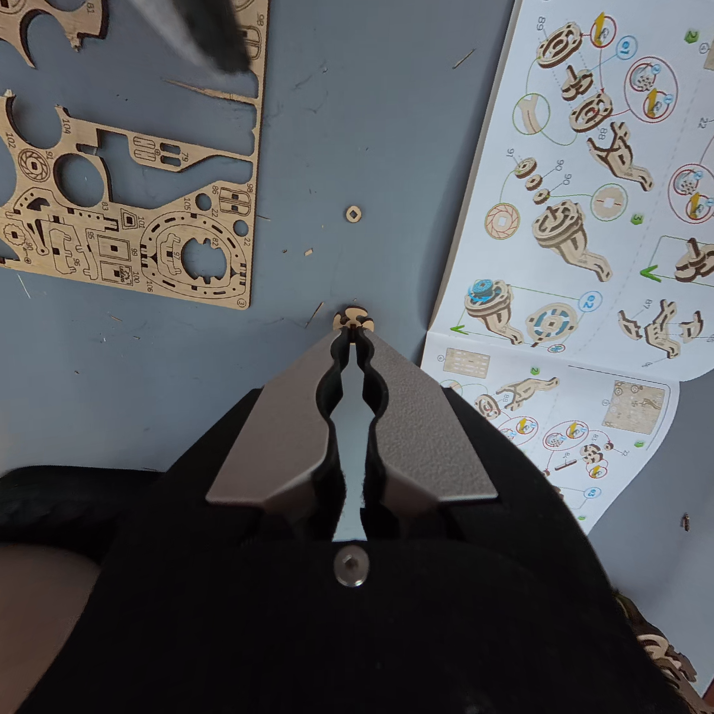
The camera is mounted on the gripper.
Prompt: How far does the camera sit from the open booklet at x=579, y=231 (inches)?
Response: Roughly 5.2 in from the viewpoint.

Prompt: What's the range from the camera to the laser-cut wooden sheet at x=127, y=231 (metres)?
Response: It's 0.149 m away.

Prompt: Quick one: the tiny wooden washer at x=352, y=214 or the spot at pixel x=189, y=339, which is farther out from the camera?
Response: The spot at pixel x=189, y=339, I'd say.

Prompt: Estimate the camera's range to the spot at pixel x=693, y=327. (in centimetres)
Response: Estimated at 13.9 cm.

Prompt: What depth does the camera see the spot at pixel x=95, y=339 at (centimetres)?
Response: Its depth is about 17.7 cm.

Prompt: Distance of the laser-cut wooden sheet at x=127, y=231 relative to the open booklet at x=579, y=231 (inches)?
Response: Approximately 8.4 in.

